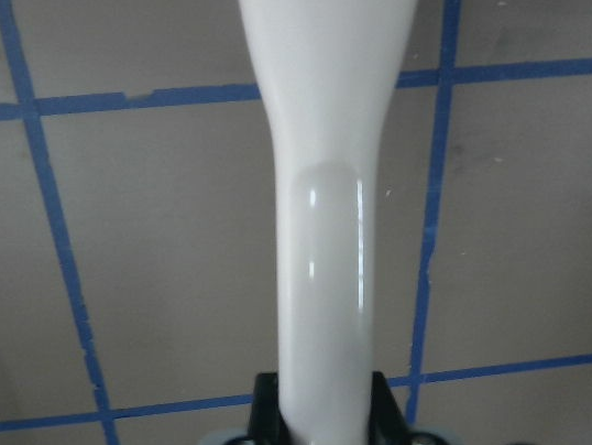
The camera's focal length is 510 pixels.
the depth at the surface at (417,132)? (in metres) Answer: 0.324 metres
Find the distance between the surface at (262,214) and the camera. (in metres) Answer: 0.334 metres
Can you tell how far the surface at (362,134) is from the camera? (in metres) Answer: 0.112 metres
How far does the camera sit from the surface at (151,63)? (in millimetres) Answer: 285 millimetres
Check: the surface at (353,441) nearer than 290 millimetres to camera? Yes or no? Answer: yes
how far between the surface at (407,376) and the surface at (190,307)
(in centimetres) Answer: 18.4 centimetres
